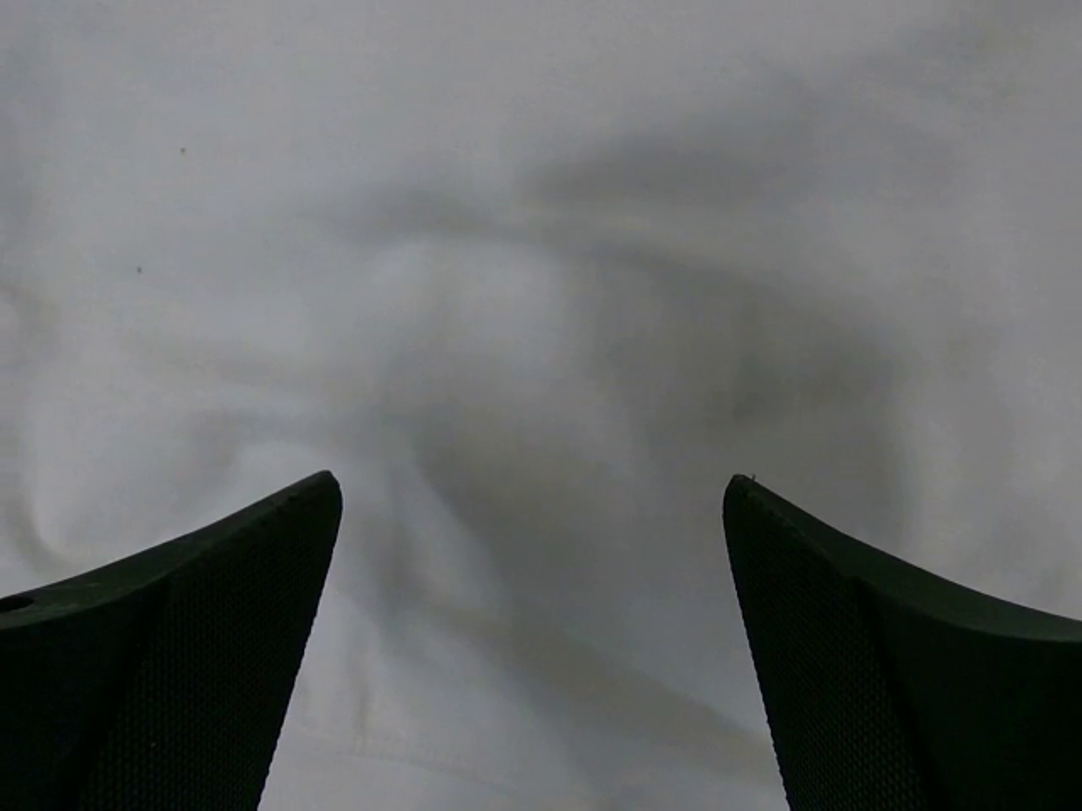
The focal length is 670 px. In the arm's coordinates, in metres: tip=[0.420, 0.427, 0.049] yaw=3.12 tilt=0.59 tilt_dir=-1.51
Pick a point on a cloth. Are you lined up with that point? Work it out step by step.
Cloth: at (538, 269)
Where the gripper would land: (540, 442)
Gap right in the picture ≈ 0.000 m
Gap up in the picture ≈ 0.046 m
Picture right, in the arm's axes = (cos(yaw), sin(yaw)) = (cos(3.12), sin(3.12)) = (-1.000, 0.022)
Picture up, in the arm's axes = (-sin(yaw), cos(yaw)) = (-0.022, -1.000)
Move = gap right * picture right + gap up * picture up = 0.000 * (-1.000, 0.022) + 0.046 * (-0.022, -1.000) = (-0.001, -0.046) m
Target = tip + move = (0.420, 0.427) + (-0.001, -0.046) = (0.419, 0.381) m
Length of the move = sqrt((-0.001)^2 + (-0.046)^2) = 0.046 m
Lined up (within 0.02 m)? 0.046 >= 0.02, so no
